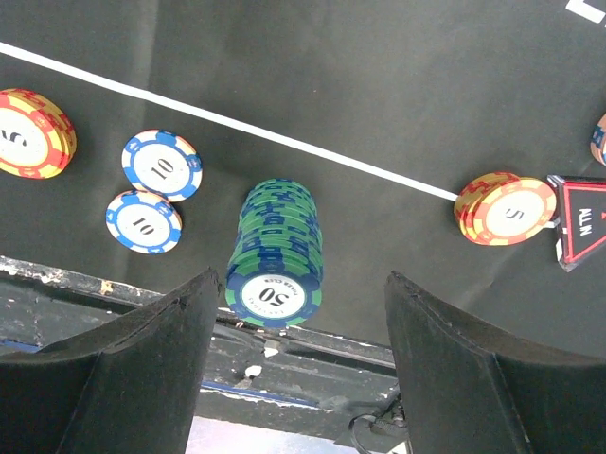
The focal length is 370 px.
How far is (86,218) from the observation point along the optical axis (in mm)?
213

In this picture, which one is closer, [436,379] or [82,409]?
[82,409]

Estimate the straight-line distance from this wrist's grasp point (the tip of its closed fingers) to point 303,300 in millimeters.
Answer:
11

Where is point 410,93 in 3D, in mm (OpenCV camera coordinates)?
(49, -64, 171)

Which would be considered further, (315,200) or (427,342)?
(315,200)

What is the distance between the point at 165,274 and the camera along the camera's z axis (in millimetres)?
239

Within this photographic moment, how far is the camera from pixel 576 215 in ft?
0.668

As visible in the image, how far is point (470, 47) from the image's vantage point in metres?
0.159

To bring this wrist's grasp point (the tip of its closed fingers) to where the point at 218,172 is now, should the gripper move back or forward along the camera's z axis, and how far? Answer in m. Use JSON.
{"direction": "forward", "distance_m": 0.046}

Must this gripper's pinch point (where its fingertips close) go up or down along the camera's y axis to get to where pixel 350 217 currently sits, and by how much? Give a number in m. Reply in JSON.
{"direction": "up", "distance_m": 0.028}

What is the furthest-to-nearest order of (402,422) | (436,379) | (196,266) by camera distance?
(402,422), (196,266), (436,379)

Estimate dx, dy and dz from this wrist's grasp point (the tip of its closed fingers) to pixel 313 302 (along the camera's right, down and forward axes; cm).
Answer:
(0.6, 1.0, 0.7)

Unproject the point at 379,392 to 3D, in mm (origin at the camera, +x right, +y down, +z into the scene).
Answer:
(68, 144, 331)

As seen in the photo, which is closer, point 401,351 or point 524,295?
point 401,351

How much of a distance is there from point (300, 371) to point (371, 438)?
0.434 ft

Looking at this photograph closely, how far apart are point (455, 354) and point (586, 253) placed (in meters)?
0.195

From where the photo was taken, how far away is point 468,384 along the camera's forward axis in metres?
0.074

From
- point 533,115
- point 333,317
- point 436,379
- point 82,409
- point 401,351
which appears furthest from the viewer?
point 333,317

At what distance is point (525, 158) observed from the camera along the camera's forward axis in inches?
7.50

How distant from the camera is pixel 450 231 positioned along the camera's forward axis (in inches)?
8.60

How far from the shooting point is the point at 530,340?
28.0cm

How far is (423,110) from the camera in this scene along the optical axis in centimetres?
17.6

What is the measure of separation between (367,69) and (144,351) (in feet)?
0.472

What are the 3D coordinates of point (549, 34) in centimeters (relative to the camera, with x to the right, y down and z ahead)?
(10.5, -8.4, 15.6)

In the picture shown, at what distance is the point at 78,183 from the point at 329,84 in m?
0.143

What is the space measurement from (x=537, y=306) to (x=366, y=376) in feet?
0.472

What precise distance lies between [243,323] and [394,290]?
17.3 cm
